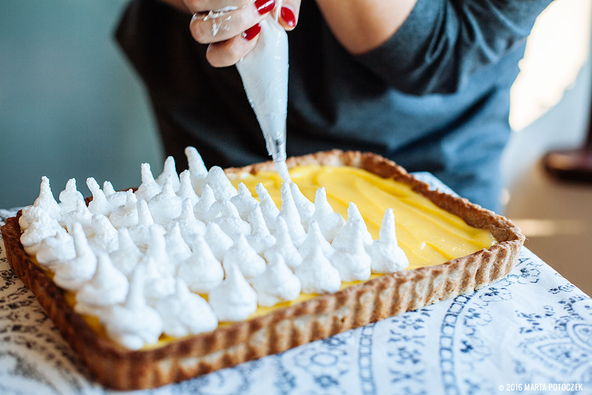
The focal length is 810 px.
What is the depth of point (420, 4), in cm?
67.8
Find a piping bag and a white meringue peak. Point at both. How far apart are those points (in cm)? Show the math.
Piping bag: pixel (268, 87), depth ≈ 55.7 cm
White meringue peak: pixel (133, 317), depth ≈ 45.0 cm
Difference across the image ≈ 15.9 cm
Depth difference = 55.7 - 45.0 = 10.7 cm
Total distance = √(difference across the image² + depth difference²) = √(15.9² + 10.7²) = 19.2 cm
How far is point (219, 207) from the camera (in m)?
0.56
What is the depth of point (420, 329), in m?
0.51
